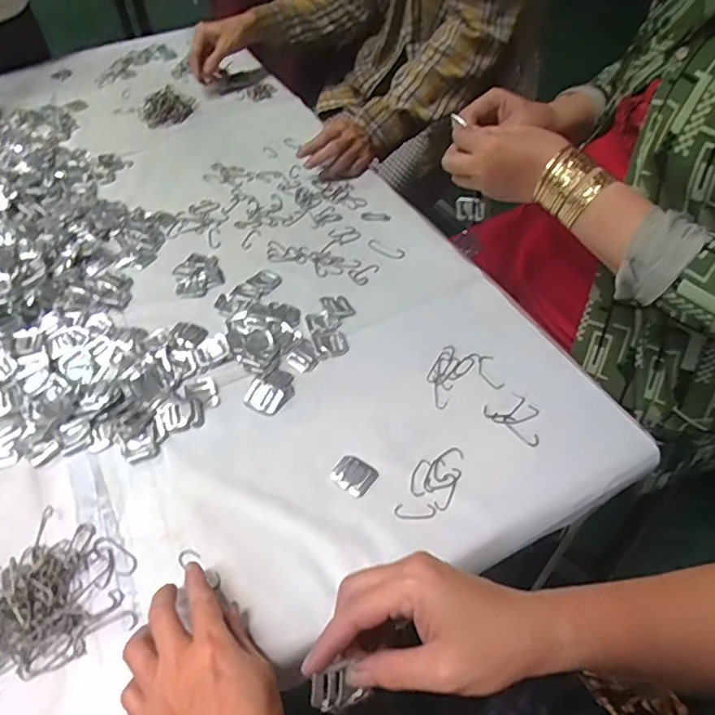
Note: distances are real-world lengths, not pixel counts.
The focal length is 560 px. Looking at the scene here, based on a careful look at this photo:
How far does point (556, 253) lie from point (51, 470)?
0.594 metres

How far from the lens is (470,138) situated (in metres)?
0.557

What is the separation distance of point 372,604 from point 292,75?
101.6 centimetres

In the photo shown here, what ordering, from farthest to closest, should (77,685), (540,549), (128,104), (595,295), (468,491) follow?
1. (128,104)
2. (595,295)
3. (540,549)
4. (468,491)
5. (77,685)

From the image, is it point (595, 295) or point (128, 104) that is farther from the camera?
point (128, 104)

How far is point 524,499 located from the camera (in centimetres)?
48.0

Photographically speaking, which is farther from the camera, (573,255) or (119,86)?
(119,86)

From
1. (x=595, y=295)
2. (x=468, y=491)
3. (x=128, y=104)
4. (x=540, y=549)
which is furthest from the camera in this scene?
(x=128, y=104)

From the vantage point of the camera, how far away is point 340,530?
46.2 cm

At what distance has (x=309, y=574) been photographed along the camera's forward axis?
1.435 feet

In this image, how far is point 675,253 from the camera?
18.85 inches

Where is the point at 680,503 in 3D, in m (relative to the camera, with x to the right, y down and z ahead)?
(0.722, 0.326, 1.247)

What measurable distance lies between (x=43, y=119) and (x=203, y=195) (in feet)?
1.346

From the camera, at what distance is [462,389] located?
549mm

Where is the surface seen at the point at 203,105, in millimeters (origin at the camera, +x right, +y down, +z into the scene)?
(-268, -439, 971)

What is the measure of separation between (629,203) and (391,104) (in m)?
0.455

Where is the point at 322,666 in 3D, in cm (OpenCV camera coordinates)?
(-1.9, 16.7, 30.1)

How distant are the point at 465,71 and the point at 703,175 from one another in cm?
46.1

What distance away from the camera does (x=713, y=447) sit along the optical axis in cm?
65.1

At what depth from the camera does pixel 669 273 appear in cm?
47.9

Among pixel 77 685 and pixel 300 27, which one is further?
pixel 300 27

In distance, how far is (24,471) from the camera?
50.8 centimetres

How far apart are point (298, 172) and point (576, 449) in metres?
0.554
